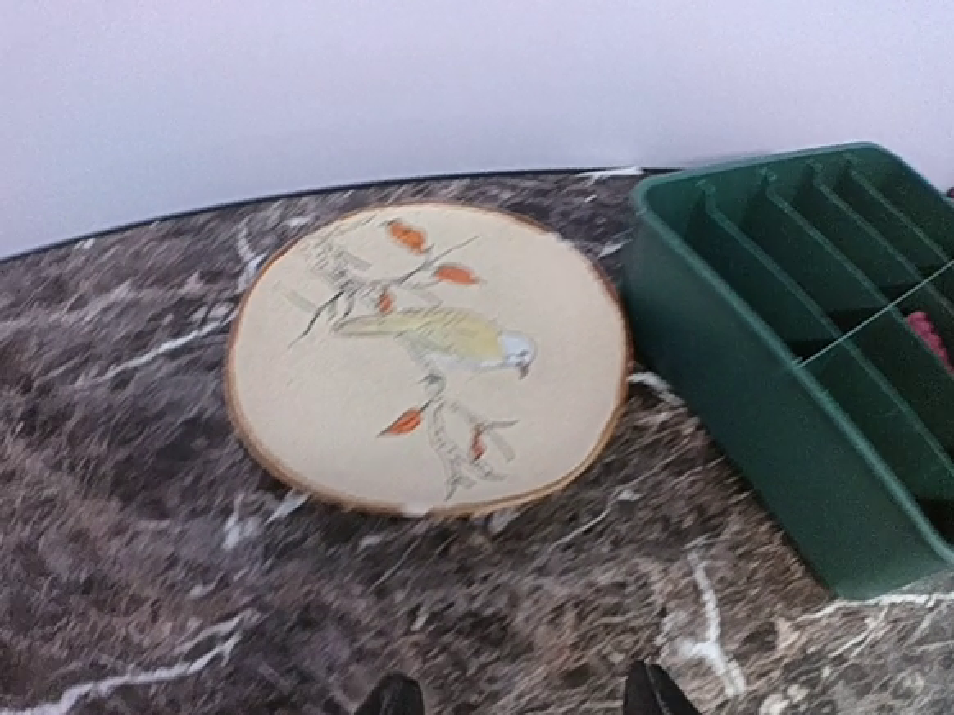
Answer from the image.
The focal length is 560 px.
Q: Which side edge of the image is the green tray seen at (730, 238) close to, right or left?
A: right
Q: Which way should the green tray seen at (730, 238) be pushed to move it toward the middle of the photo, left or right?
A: left
